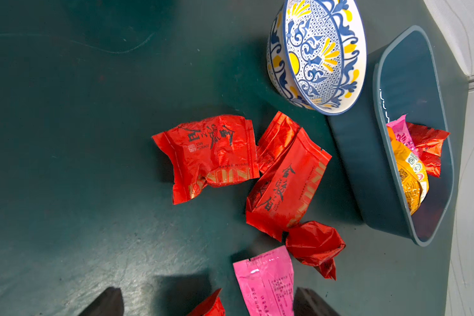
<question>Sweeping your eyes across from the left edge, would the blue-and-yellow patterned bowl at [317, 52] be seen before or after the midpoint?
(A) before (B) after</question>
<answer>B</answer>
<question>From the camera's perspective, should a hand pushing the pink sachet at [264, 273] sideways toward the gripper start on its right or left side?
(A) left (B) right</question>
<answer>B</answer>
